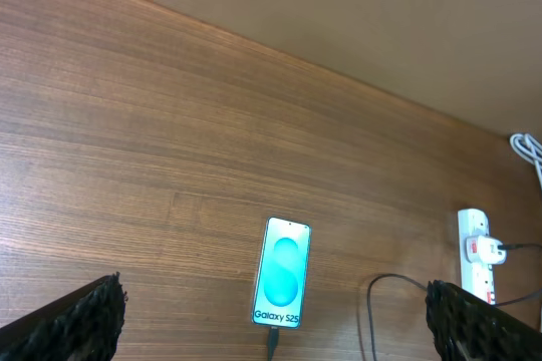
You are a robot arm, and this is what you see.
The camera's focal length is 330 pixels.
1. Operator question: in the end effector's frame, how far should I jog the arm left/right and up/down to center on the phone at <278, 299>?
1 centimetre left, 27 centimetres down
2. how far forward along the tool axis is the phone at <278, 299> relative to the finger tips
Approx. 26 centimetres
